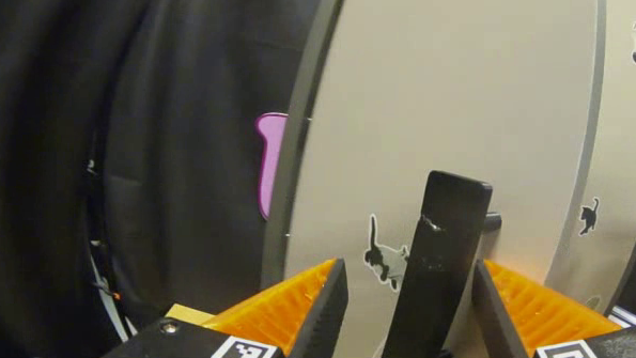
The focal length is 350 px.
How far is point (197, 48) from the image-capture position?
0.59 m

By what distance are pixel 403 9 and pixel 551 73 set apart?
0.14 metres

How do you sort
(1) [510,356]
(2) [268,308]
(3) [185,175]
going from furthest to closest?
(3) [185,175]
(2) [268,308]
(1) [510,356]

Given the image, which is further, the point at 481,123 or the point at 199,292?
the point at 199,292

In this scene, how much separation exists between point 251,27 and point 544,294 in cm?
64.2

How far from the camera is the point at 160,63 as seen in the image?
0.56m

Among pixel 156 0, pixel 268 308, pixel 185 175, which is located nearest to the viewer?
pixel 268 308

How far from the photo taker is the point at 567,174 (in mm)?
110

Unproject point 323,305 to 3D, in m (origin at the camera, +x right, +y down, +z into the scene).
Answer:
(-0.001, 0.053, 0.119)

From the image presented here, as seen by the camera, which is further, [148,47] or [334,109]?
[148,47]

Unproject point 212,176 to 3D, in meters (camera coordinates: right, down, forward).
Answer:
(-0.211, 0.003, 0.658)

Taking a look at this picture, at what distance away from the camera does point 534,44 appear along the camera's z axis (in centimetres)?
12.2

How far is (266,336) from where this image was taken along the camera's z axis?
9.8cm

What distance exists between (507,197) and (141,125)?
2.027ft

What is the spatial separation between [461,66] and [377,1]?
126mm

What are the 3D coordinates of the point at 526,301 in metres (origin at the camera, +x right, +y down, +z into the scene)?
(0.069, 0.055, 0.099)

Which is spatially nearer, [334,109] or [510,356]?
[510,356]

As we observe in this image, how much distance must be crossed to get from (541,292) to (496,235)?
0.142 feet

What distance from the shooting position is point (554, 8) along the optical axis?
110 mm

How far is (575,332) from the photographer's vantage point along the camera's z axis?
72mm

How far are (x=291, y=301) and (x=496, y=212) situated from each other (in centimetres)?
9.9

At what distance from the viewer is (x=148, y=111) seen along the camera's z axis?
1.897 ft

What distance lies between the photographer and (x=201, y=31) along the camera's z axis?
1.900ft
